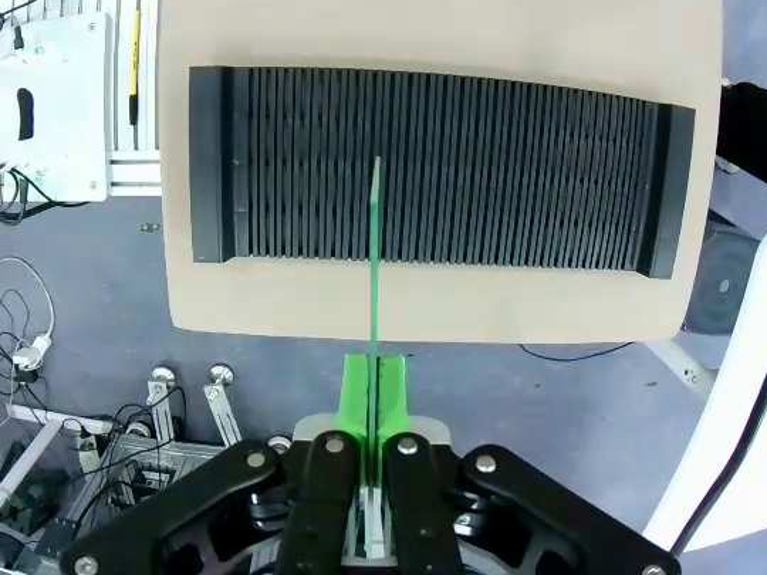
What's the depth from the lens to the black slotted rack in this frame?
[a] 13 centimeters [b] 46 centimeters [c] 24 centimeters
b

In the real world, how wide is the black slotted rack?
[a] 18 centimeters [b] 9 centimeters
a

